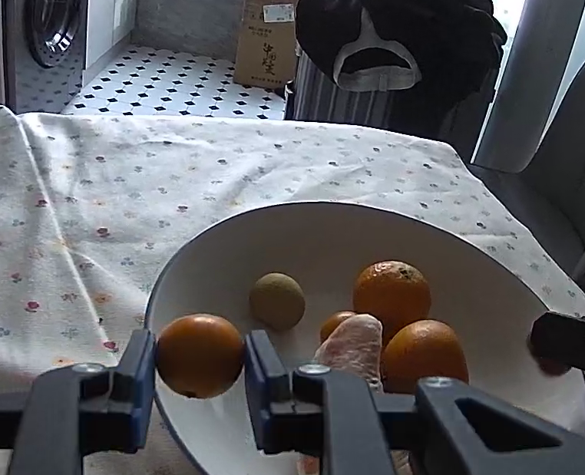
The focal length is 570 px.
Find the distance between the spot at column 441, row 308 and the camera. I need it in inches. 11.8 in
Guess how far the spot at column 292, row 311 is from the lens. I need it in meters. 0.270 m
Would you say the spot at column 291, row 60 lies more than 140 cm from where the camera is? yes
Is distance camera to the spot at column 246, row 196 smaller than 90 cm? yes
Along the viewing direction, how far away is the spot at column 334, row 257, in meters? 0.307 m
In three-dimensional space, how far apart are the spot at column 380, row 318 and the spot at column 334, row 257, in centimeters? 4.9 cm
